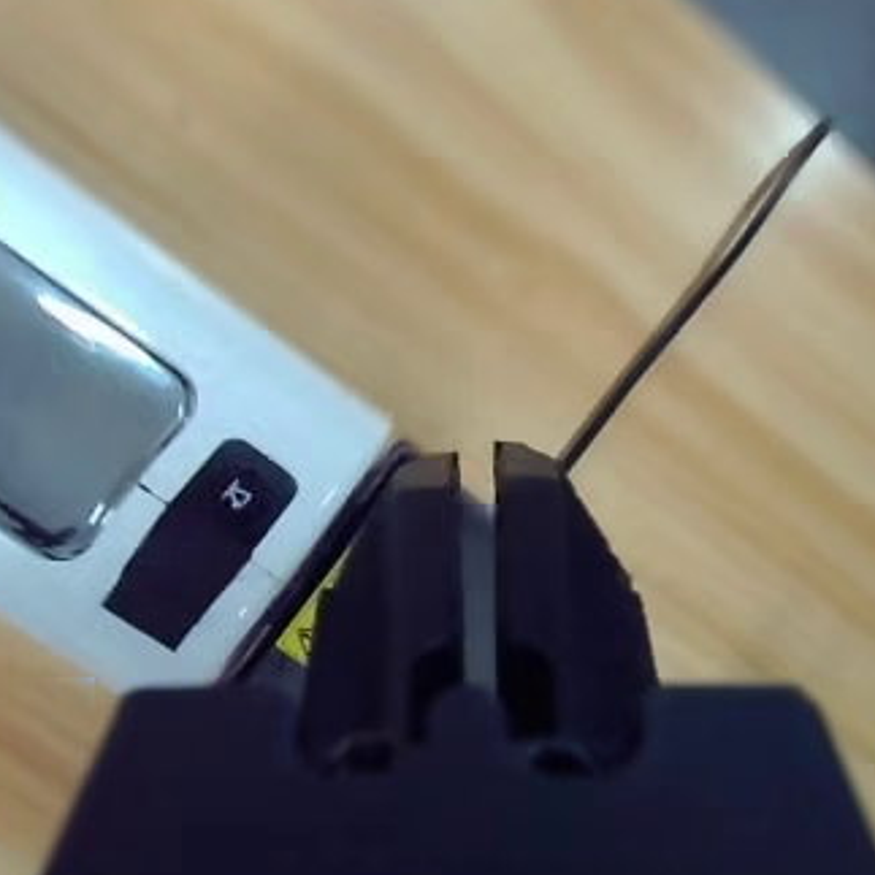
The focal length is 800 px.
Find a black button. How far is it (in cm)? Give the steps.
Position in the image: (204, 540)
Opposite edges: (138, 628), (263, 457)
Size in the image = sqrt((263 - 138)^2 + (628 - 457)^2) = 212 px
True size: about 4.7 cm
Distance from the camera = focal length * true size / size in the image = 800 * 4.7 / 212 = 17.7 cm
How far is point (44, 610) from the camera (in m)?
0.181
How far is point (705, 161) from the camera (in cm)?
43.9
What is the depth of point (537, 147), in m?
0.421
